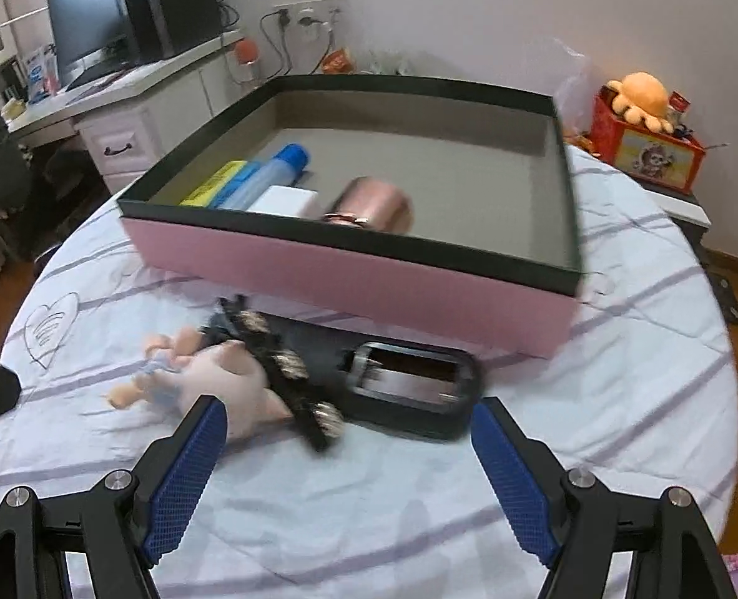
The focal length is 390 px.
depth check: point (354, 149) vs point (221, 312), which is farther -> point (354, 149)
What's the camera depth reading for point (504, 249)? No need to be exact. -> 24 cm
closer to camera: point (614, 417) or point (122, 146)? -> point (614, 417)
Is point (664, 231) located more distant from the camera compared to point (118, 43)? True or false? -> false
Can you estimate how far point (354, 149) is from point (118, 43)? No need to be exact. -> 139 cm
